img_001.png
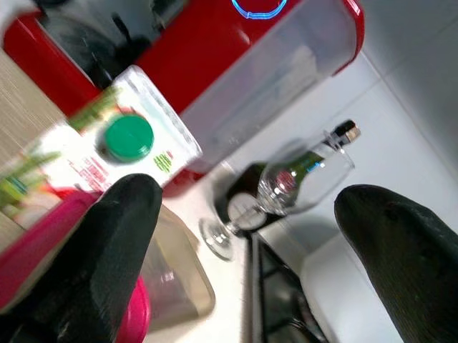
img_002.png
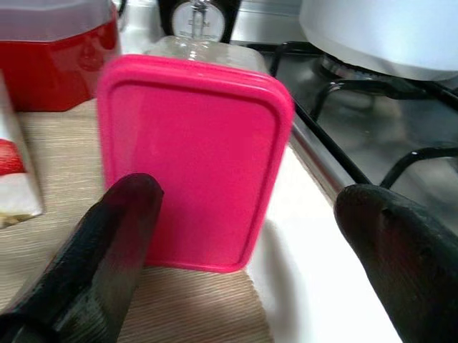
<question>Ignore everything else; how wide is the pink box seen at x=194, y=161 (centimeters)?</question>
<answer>6.3 centimetres</answer>
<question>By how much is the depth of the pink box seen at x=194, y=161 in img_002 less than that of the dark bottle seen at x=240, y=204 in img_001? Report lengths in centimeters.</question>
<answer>31.7 centimetres</answer>
